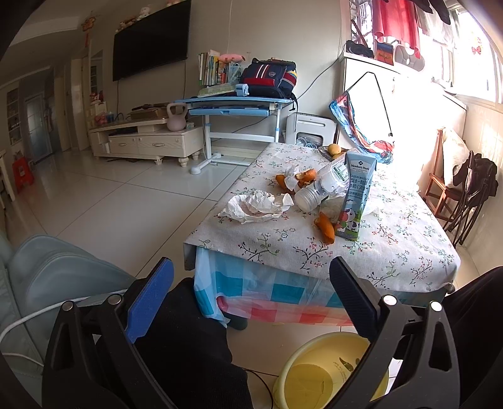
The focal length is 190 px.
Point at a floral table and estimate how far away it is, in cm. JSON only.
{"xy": [393, 245], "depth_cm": 24.1}
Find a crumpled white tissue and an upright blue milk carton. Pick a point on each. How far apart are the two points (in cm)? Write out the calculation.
Crumpled white tissue: at (256, 206), depth ≈ 28.4 cm
Upright blue milk carton: at (355, 195), depth ≈ 22.9 cm
Offset across the image ≈ 13.1 cm
Depth offset = 28.4 − 22.9 = 5.5 cm
Straight-line distance = √(offset across the image² + depth offset²) = √(13.1² + 5.5²) = 14.2 cm
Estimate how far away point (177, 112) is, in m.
1.427
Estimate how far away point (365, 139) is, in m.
1.109
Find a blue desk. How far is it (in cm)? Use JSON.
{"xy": [233, 105], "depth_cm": 112.3}
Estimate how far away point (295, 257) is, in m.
0.258
